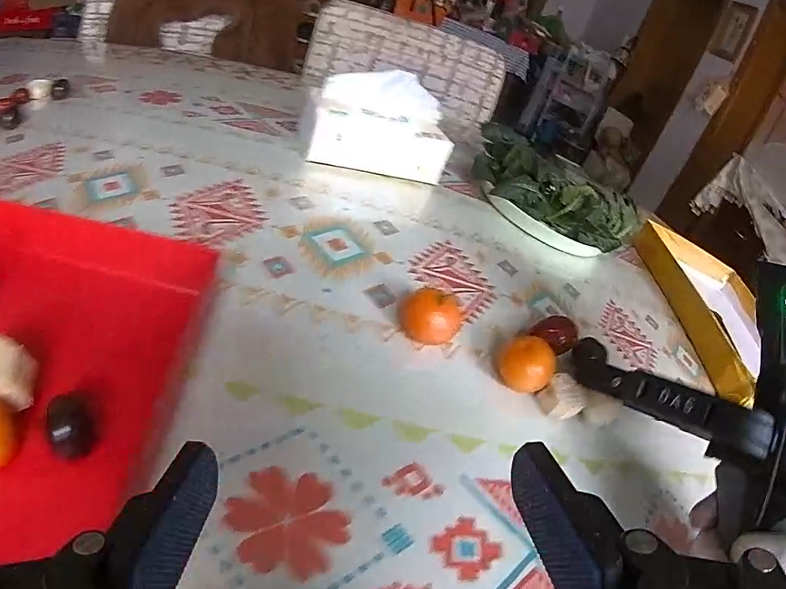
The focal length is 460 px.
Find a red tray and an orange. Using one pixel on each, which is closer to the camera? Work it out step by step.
Red tray: pixel (107, 303), depth ≈ 22.8 cm
Orange: pixel (431, 317), depth ≈ 27.0 cm
Compare the depths: 22.8 < 27.0
Closer: red tray
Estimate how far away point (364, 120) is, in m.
0.399
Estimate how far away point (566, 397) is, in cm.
26.7
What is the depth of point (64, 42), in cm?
56.2
